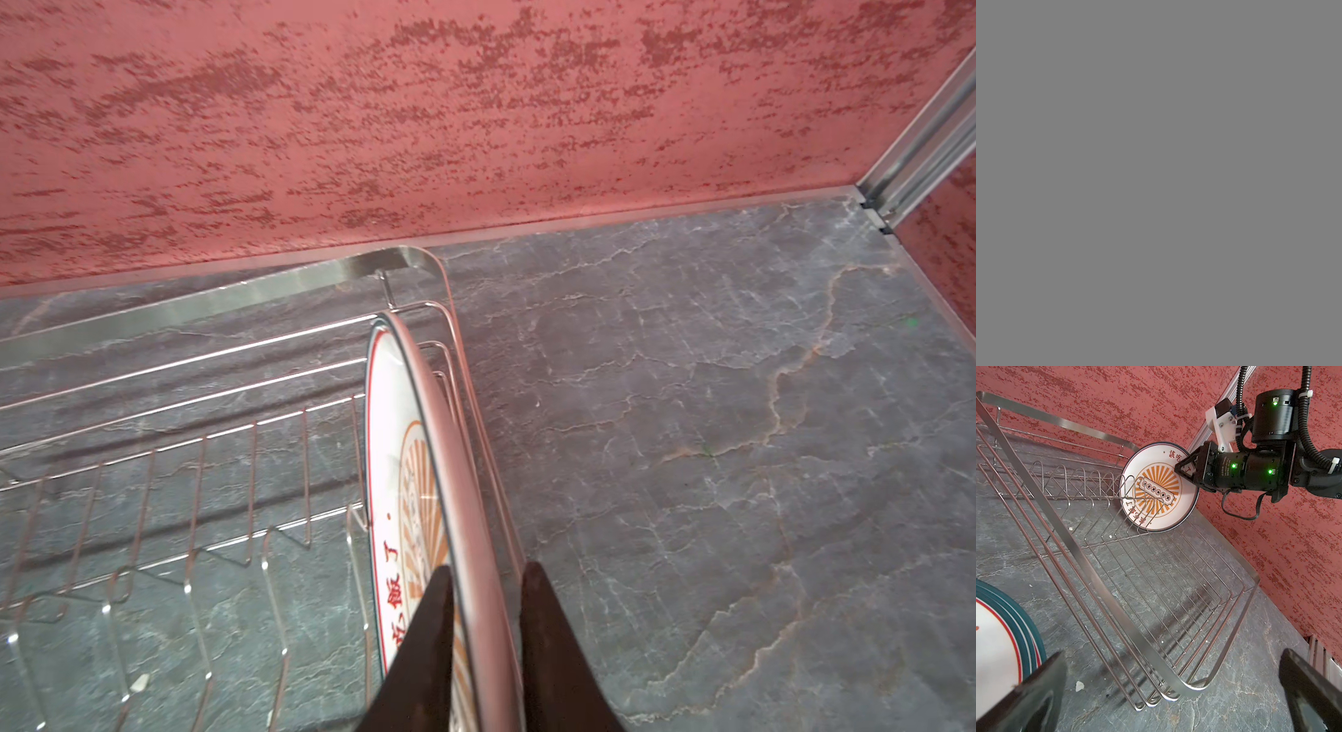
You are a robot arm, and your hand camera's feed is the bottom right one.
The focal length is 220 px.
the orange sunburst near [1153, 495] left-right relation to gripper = Left.
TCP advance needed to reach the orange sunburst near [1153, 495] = 393 mm.
